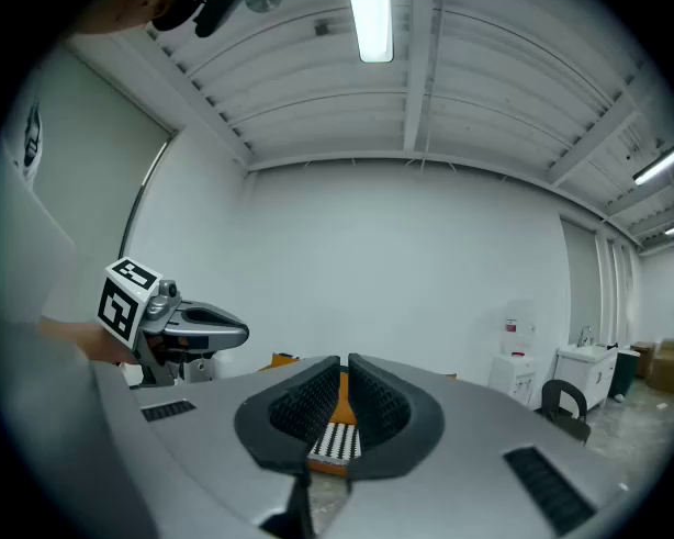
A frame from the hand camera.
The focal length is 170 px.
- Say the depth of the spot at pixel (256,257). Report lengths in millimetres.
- ~1933mm
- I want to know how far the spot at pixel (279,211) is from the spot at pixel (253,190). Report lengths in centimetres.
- ~68.3cm
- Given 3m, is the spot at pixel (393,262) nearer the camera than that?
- yes
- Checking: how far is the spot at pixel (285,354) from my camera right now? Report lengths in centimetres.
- ~161.8cm
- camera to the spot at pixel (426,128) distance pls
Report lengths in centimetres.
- ~133.0cm
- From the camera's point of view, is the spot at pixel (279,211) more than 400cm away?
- no
